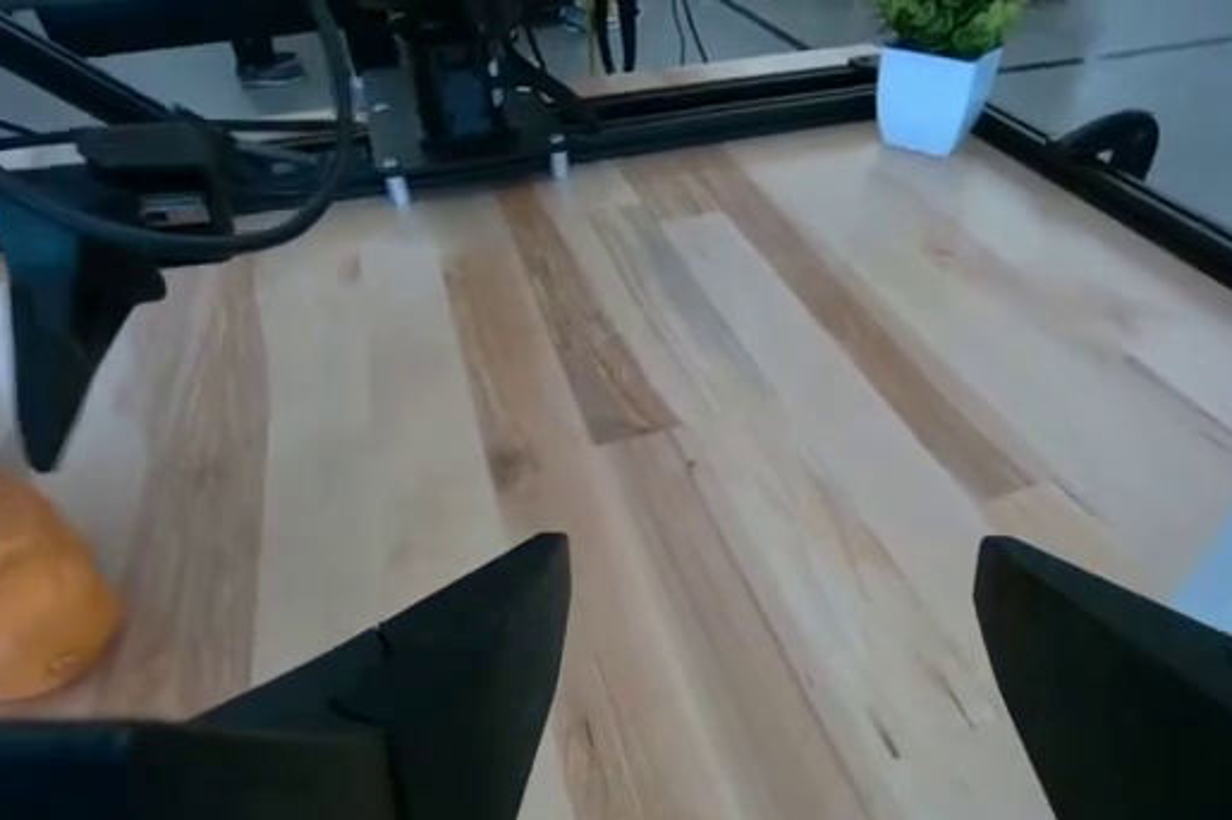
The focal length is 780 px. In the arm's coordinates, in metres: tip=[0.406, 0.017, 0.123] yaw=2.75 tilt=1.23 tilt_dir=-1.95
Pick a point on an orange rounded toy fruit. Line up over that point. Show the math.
Orange rounded toy fruit: at (27, 613)
Where the gripper would land: below the picture
Gap right in the picture ≈ -0.207 m
Gap up in the picture ≈ 0.063 m
Picture right, in the arm's axes = (cos(yaw), sin(yaw)) = (cos(2.75), sin(2.75)) = (-0.924, 0.382)
Picture up, in the arm's axes = (-sin(yaw), cos(yaw)) = (-0.382, -0.924)
Move = gap right · picture right + gap up · picture up = -0.207 · (-0.924, 0.382) + 0.063 · (-0.382, -0.924) = (0.167, -0.137) m
Target = tip + move = (0.406, 0.017) + (0.167, -0.137) = (0.573, -0.120) m
Distance to move = √(0.167² + (-0.137)²) = 0.216 m
Lined up before moving (within 0.02 m)? 0.216 ≥ 0.02, so no
